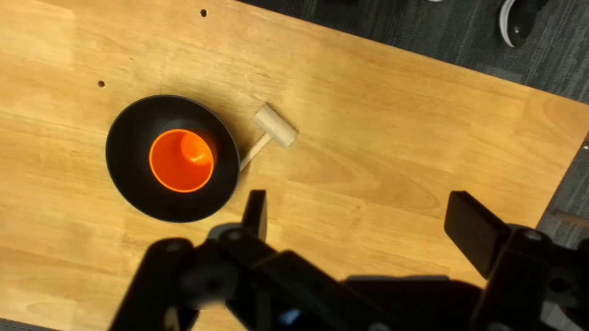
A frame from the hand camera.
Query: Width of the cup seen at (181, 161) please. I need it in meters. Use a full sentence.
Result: From the image, the width of the cup seen at (181, 161) is estimated at 0.09 meters.
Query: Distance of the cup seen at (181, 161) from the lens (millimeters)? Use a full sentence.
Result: From the viewpoint of this photo, the cup seen at (181, 161) is 484 millimeters away.
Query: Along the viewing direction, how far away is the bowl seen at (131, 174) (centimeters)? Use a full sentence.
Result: In this image, the depth of the bowl seen at (131, 174) is roughly 48 centimeters.
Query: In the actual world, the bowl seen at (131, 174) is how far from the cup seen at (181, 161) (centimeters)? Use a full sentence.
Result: Going straight from the bowl seen at (131, 174) to the cup seen at (181, 161) covers 7 centimeters.
